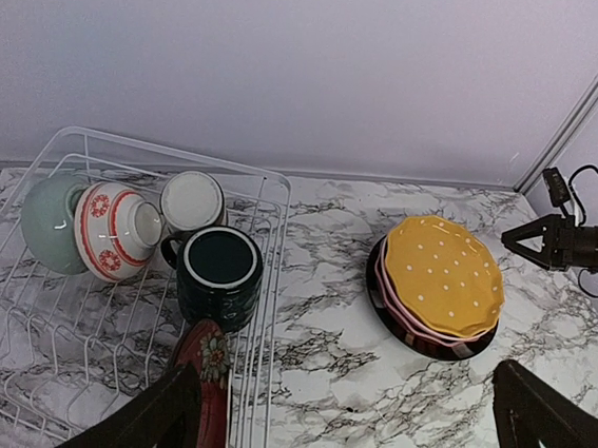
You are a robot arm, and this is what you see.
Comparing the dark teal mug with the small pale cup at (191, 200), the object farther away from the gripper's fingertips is the small pale cup.
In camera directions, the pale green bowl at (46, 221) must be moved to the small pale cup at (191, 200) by 0.152 m right, 0.022 m up and 0.060 m forward.
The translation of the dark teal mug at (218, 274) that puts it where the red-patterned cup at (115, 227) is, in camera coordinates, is 0.116 m left, 0.040 m up and 0.004 m forward.
